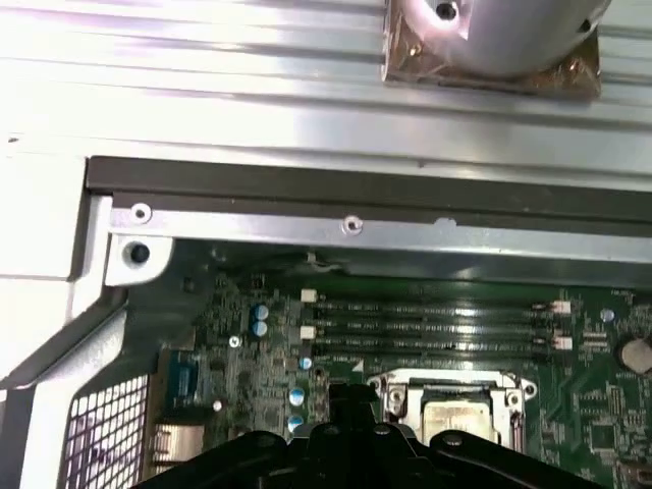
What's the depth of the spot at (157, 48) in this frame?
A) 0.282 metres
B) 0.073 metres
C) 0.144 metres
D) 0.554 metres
A

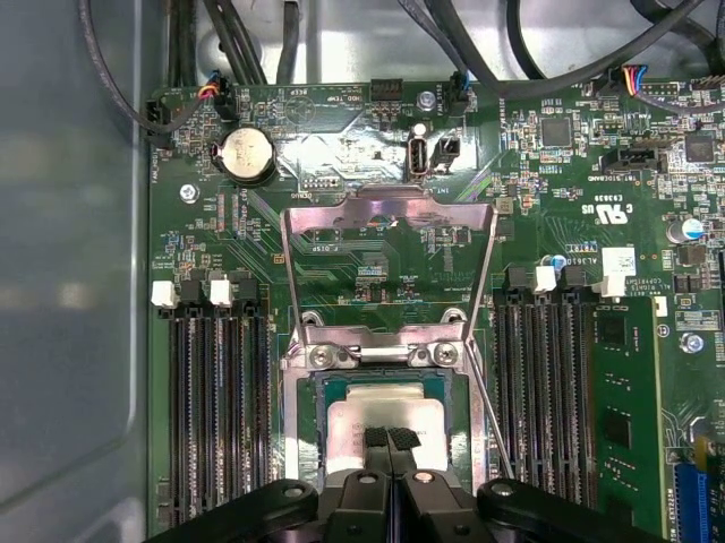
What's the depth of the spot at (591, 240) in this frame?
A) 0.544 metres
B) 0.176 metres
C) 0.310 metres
B

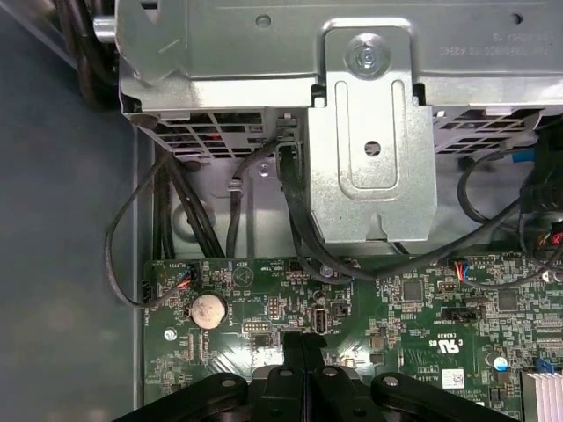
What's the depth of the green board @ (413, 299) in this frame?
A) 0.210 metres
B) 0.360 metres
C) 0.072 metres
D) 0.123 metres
A

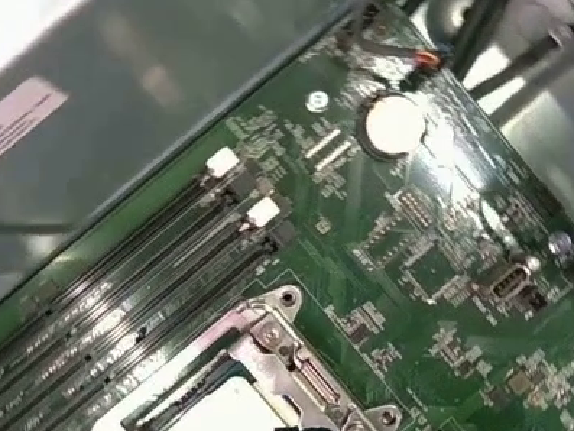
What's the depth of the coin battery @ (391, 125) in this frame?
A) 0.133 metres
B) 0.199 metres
B

